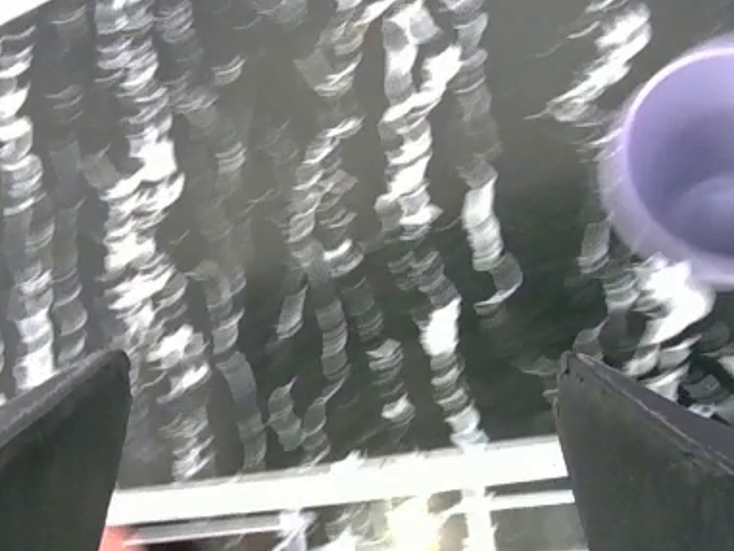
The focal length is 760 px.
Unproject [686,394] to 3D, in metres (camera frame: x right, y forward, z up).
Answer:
(0.160, 0.381, -0.060)

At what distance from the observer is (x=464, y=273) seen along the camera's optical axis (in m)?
0.439

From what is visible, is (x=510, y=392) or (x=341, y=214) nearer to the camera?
(x=510, y=392)

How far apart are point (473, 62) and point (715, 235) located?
0.567 feet

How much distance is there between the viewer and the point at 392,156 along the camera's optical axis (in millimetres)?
471

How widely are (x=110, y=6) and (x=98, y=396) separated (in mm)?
549

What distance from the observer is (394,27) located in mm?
485

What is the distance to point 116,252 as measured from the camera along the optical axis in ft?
1.814

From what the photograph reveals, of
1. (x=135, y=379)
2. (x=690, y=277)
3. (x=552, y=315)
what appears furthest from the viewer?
(x=135, y=379)

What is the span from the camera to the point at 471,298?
435 mm

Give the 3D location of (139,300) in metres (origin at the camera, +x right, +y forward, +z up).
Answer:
(-0.164, 0.536, -0.018)

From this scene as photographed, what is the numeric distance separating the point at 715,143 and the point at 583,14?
128mm

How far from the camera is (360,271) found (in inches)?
18.38

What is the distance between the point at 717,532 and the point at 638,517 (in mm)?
24

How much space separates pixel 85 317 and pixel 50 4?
0.915ft

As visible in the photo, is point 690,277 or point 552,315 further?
point 552,315

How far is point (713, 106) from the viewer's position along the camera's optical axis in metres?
0.314

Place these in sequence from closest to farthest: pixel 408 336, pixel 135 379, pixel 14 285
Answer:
pixel 408 336, pixel 135 379, pixel 14 285

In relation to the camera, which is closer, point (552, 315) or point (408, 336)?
point (552, 315)

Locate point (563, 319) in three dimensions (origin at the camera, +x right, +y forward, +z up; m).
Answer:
(0.107, 0.412, -0.024)

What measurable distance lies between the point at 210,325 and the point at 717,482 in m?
0.446

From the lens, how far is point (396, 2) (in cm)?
48.7

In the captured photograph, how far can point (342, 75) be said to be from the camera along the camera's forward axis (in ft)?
1.625
